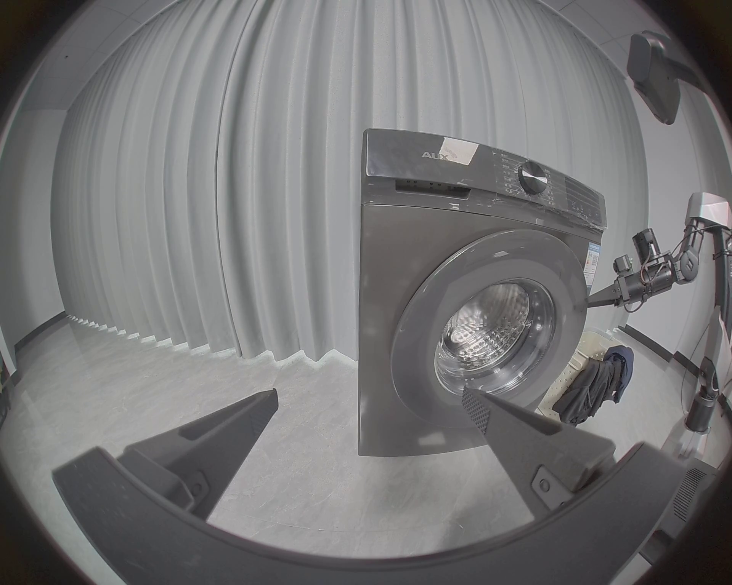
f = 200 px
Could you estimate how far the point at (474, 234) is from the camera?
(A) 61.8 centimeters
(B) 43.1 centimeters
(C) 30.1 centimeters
(C) 30.1 centimeters
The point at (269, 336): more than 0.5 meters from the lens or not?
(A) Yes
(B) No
(A) Yes
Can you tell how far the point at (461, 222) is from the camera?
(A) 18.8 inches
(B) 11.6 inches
(B) 11.6 inches
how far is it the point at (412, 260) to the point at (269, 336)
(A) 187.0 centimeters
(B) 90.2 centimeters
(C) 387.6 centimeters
(B) 90.2 centimeters
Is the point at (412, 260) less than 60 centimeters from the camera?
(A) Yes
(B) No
(A) Yes
